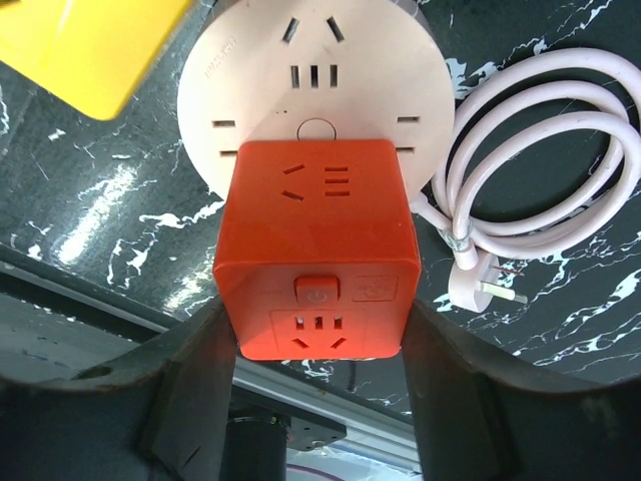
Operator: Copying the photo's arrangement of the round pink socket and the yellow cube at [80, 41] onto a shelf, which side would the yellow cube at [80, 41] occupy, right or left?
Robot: left
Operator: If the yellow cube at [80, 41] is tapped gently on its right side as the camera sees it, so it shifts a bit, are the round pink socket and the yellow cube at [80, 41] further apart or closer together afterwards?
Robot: further apart
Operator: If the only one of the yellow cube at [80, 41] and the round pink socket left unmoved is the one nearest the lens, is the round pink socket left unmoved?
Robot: no
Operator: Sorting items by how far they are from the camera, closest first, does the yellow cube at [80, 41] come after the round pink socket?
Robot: no
